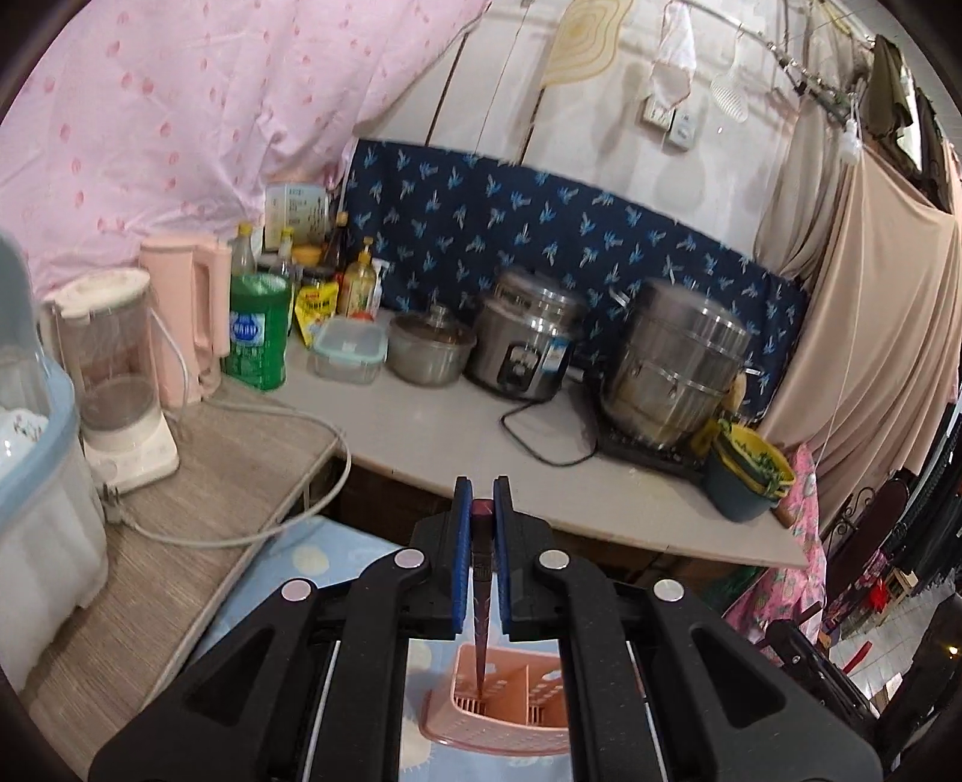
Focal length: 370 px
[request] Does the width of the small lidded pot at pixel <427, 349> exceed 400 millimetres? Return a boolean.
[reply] false
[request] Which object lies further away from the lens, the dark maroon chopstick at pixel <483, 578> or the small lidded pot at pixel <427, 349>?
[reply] the small lidded pot
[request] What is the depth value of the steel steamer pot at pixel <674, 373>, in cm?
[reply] 63.6 centimetres
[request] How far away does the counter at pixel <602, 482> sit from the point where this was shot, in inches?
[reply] 25.6 inches
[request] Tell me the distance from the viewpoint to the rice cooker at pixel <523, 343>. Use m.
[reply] 0.744 metres
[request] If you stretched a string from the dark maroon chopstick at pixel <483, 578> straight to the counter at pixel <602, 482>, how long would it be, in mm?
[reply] 592 millimetres
